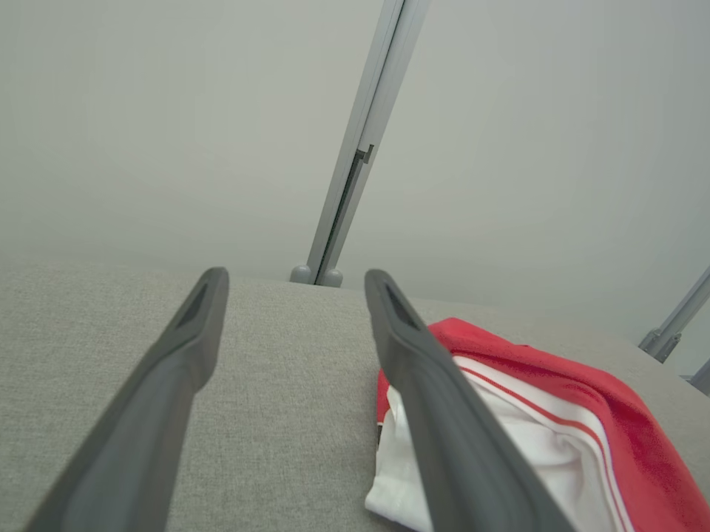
quick q: the point at (307, 340) under 0.2 metres from the cam? Return a boolean. False
what is distance of the point at (258, 105) to the camera 0.572 metres.
Is it more than 0.04 metres from the camera to the point at (197, 302)? Return a boolean. True
Determine the distance from the point at (307, 340) to the garment near (545, 414). 0.187 metres.
Quick one: the point at (554, 21) or the garment near (545, 414), which is farther out from the camera? The point at (554, 21).
If I'm looking through this camera, how far away is the point at (116, 298)? 0.304 metres.
closer to camera: the point at (233, 458) or the point at (185, 380)? The point at (185, 380).
Can you estimate how far the point at (233, 458) is from the point at (554, 21)? 0.794 metres.
